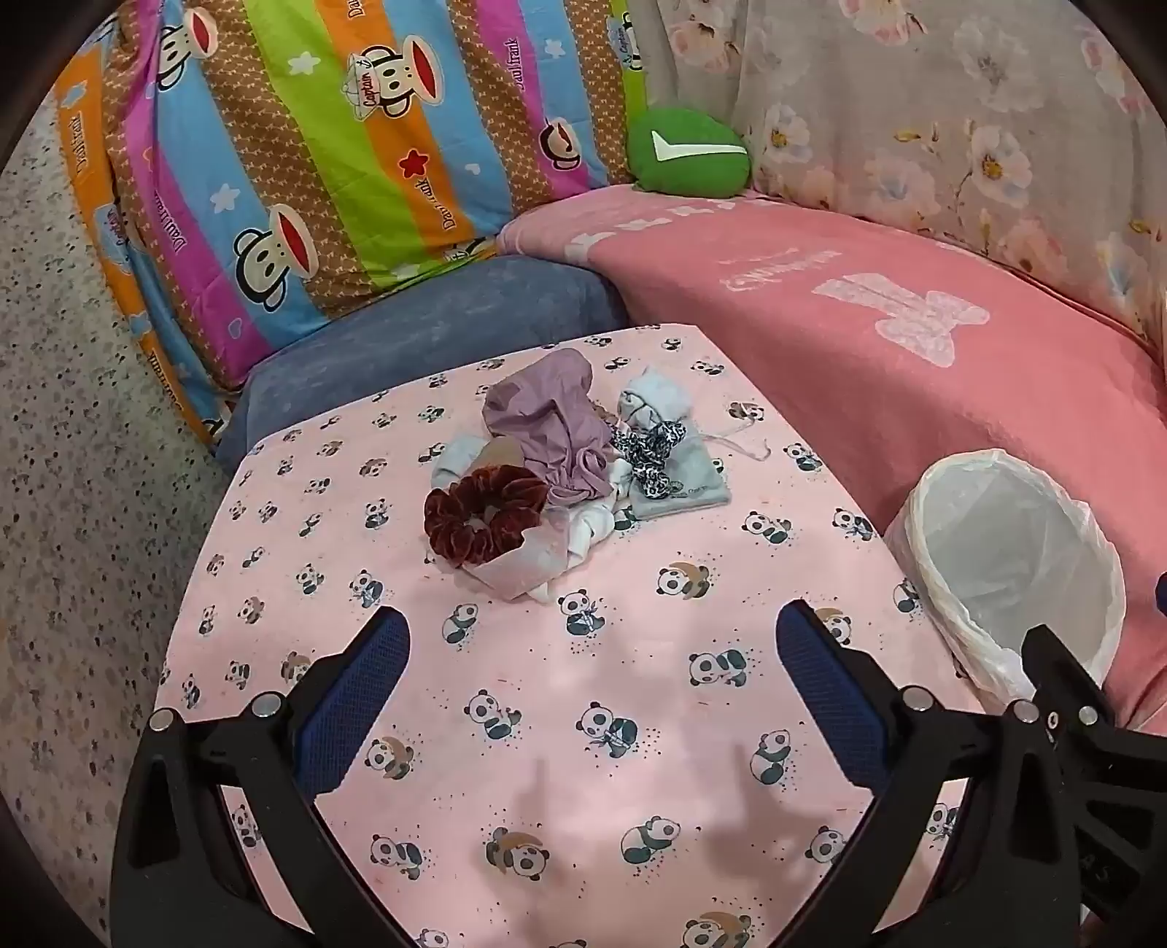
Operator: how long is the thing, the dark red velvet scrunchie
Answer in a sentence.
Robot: The longest measurement of the dark red velvet scrunchie is around 8.8 cm.
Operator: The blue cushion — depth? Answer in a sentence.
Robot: From where the picture was taken, the blue cushion is about 74.2 cm away.
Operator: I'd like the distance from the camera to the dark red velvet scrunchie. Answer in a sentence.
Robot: In this image, the depth of the dark red velvet scrunchie is roughly 29.9 cm.
